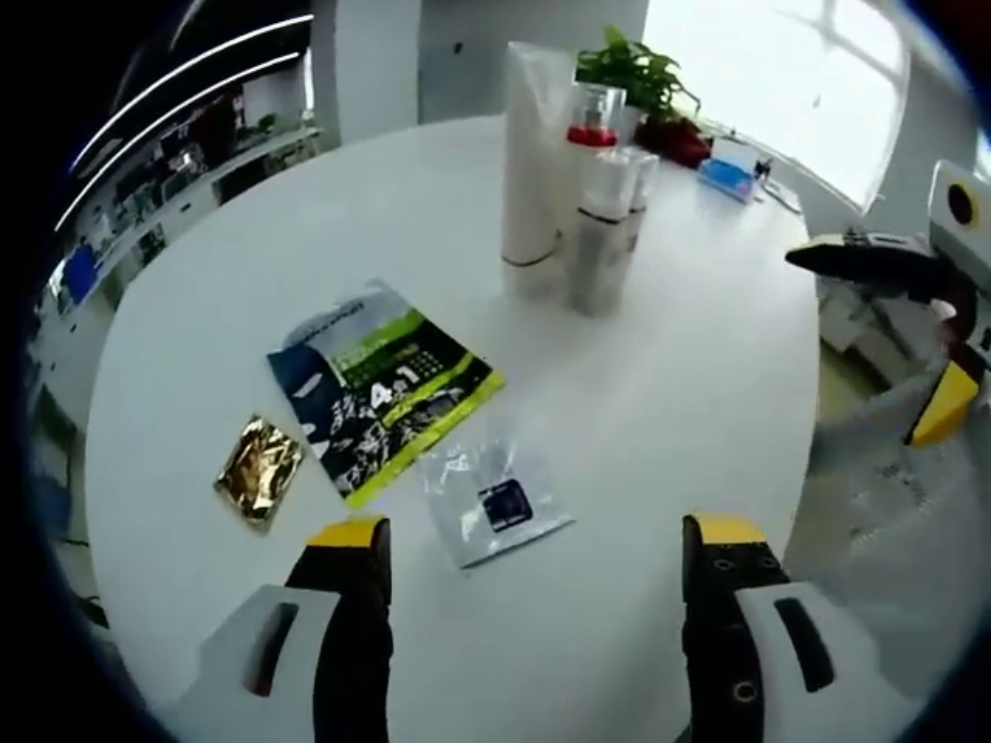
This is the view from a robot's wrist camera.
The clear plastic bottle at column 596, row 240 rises 12 centimetres from the table.
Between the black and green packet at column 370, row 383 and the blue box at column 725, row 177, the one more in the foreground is the black and green packet.
